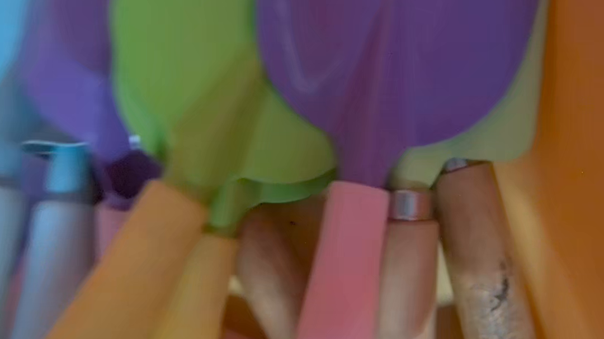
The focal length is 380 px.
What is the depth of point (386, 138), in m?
0.10
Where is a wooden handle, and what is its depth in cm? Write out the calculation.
Location: (476, 236)
Edges: (457, 309), (524, 292)
Span in the image = √((524 − 457)² + (309 − 292)²) = 69 px
Physical span ≈ 2.0 cm
Depth = focal length × physical span ÷ span in the image = 380 × 2.0 ÷ 69 = 11.0 cm
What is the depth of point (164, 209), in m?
0.10
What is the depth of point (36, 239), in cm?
11.7
